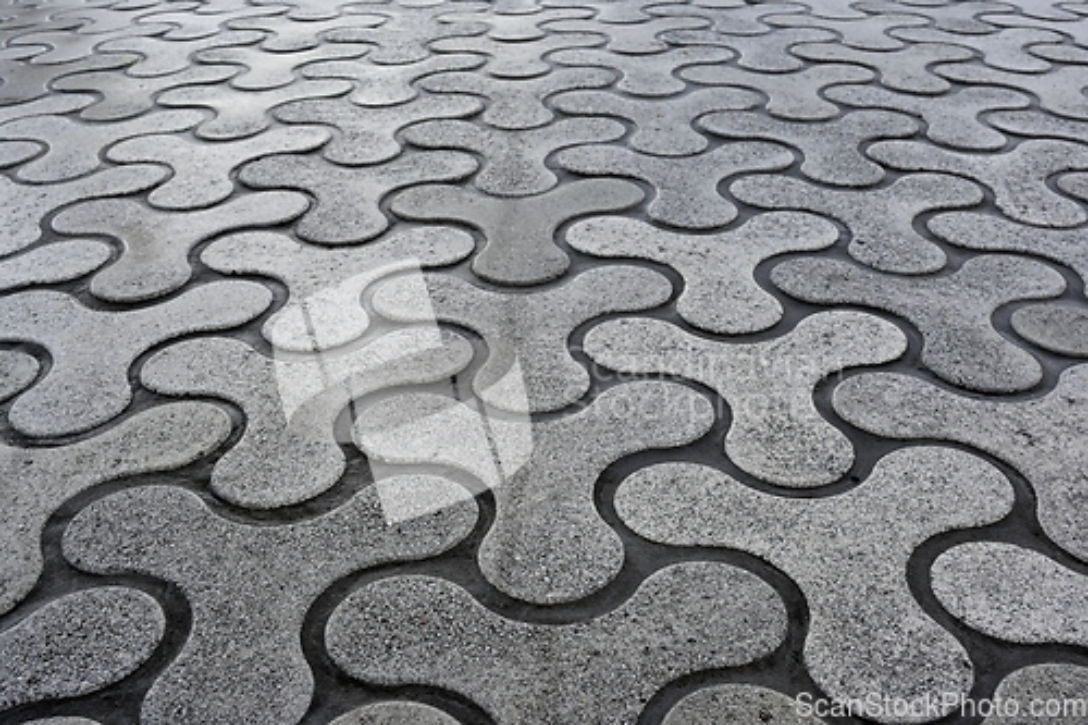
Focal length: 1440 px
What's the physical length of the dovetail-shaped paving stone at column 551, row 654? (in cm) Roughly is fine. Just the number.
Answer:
24
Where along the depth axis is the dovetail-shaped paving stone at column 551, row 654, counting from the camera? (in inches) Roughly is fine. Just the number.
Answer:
30
